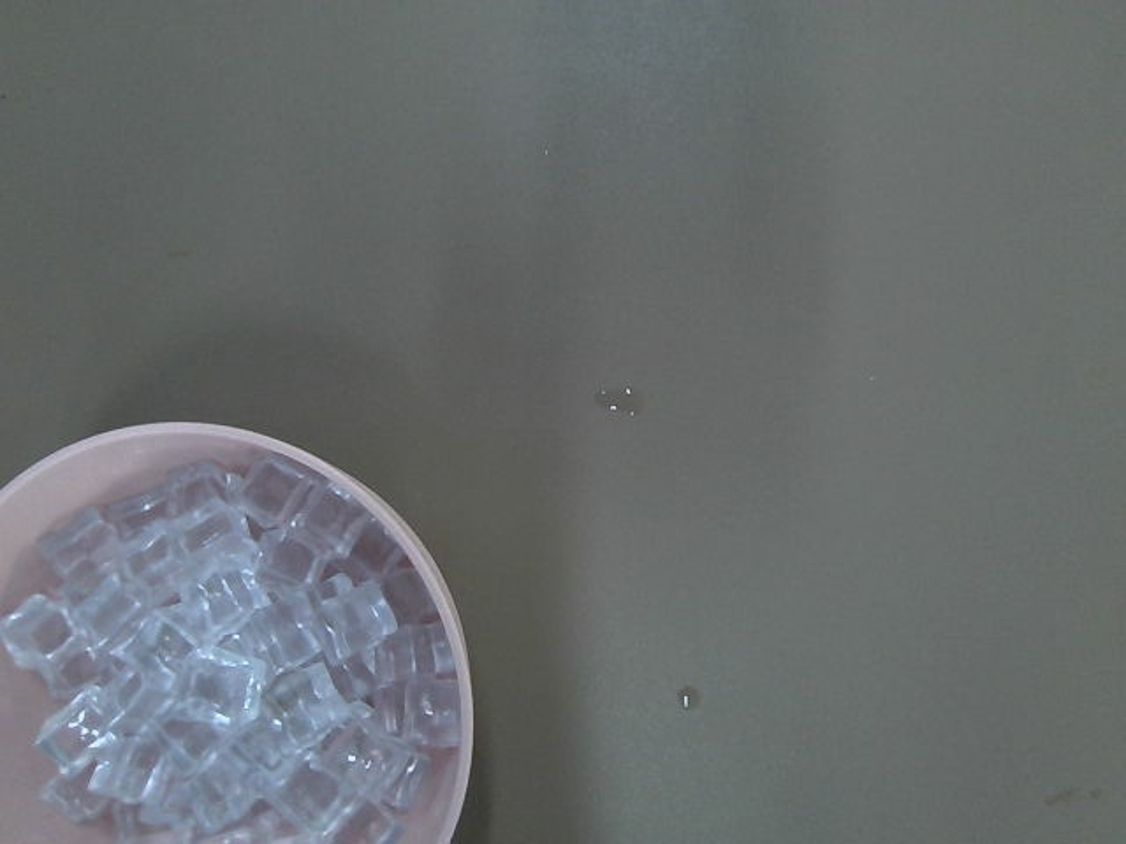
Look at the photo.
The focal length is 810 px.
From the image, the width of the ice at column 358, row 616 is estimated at 2.5 cm.
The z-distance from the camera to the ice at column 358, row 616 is 31.2 cm.
